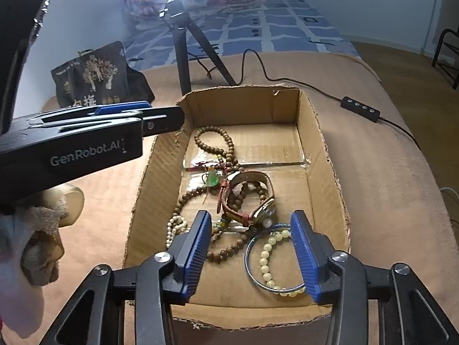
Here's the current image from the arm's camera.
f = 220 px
Query: Pulling the tan bed cover at (x=396, y=209) toward the side edge of the photo it's farthest from: right or left?
Options: right | left
Result: left
Query: If air were blown at the tan bed cover at (x=396, y=209) from the outside inward toward the photo's middle, which way would the tan bed cover at (x=396, y=209) be pushed, right or left?
Options: right | left
Result: left
